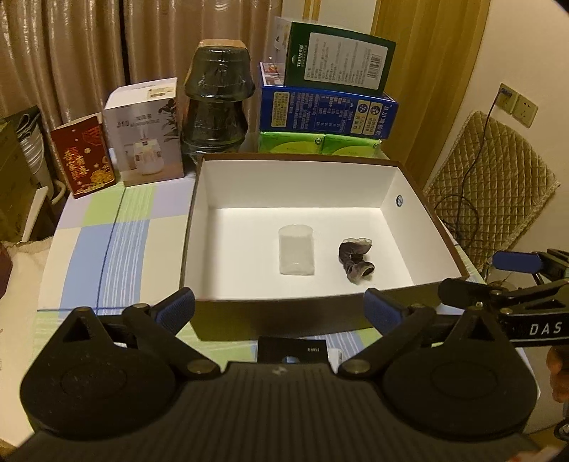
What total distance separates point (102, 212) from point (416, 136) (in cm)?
99.7

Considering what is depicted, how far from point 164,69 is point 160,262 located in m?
1.239

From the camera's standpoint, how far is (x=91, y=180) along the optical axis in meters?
0.438

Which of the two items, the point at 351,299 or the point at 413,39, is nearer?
the point at 351,299

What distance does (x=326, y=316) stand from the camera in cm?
27.6

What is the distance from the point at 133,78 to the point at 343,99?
122.4 centimetres

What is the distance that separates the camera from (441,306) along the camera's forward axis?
367 millimetres

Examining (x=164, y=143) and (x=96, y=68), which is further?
(x=96, y=68)

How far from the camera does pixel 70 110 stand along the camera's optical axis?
1.028 m

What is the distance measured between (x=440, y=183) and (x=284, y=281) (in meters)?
0.849

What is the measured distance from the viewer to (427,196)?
962mm

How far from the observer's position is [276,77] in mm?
475

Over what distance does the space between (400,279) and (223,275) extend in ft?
0.939

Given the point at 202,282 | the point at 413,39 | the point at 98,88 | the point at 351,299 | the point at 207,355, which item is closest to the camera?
the point at 351,299

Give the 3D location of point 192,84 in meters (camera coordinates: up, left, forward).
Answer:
(0.238, 0.144, 0.381)

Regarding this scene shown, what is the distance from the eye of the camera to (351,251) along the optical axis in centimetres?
38.4

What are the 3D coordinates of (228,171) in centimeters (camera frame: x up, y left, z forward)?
(8.8, 8.2, 41.4)

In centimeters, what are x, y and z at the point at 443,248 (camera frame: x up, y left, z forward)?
(-3.1, -23.3, 32.3)

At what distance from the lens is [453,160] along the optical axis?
0.822 metres

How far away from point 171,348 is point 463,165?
1041 millimetres

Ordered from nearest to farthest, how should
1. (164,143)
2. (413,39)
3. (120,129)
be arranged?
(120,129) → (164,143) → (413,39)

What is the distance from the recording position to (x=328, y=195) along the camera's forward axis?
474 millimetres
